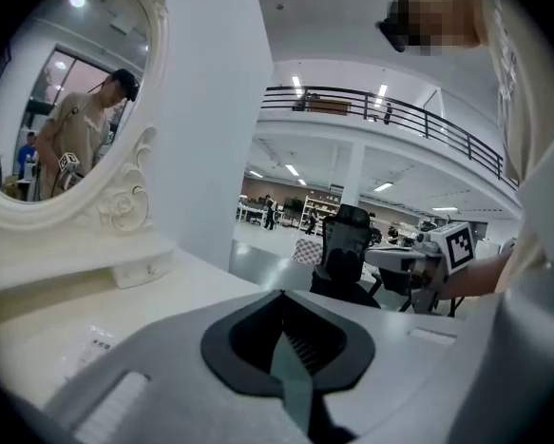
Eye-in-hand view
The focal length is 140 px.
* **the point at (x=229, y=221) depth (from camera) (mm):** 884
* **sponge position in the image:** Sponge not found
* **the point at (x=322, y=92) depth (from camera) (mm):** 2502
